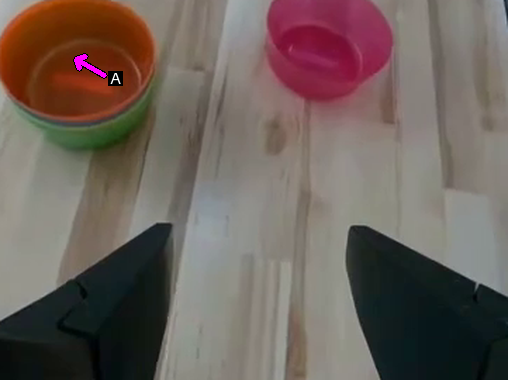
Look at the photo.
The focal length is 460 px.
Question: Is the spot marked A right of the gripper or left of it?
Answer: left

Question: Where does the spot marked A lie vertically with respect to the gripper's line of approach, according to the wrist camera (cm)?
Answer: up 1.0

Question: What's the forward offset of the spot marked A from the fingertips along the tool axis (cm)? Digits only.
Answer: 30.1

